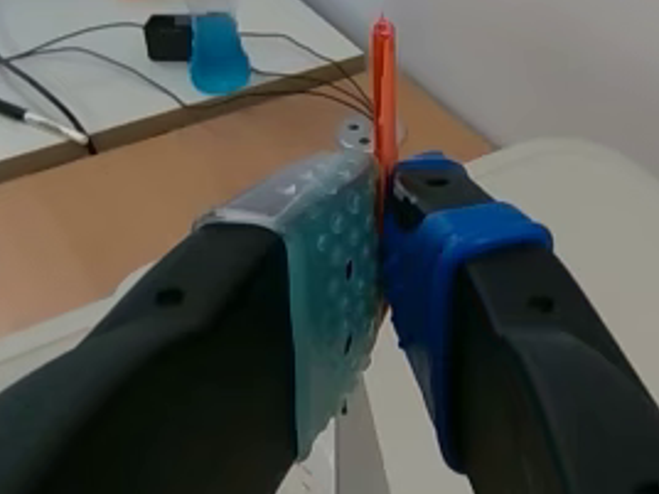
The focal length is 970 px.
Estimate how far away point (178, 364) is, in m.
0.082
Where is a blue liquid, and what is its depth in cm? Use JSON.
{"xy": [220, 65], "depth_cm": 111.8}
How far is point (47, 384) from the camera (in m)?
0.074
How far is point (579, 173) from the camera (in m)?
0.679
